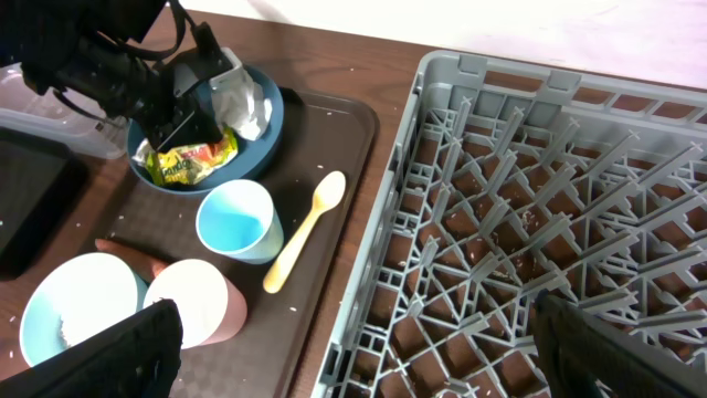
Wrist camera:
Query: Could you check if pixel (63, 203) is closer to the camera than 20 cm? (yes/no)
Result: No.
Query: Could you check if pixel (102, 279) is closer to the camera than 30 cm? (yes/no)
Result: No.
Query: Could you check if pixel (503, 91) is closer to the camera than 60 cm? (yes/no)
Result: Yes.
Query: Could you check if pixel (610, 156) is closer to the camera than 80 cm? (yes/no)
Result: Yes.
Query: Could you check if pixel (327, 66) is closer to the camera than 24 cm? (yes/no)
Result: No.
Query: Could you check if pixel (512, 339) is closer to the camera than 10 cm? (yes/no)
Result: No.
Query: From where this photo was taken, how far away is pixel (402, 145)? (Unit: cm)
Result: 35.1
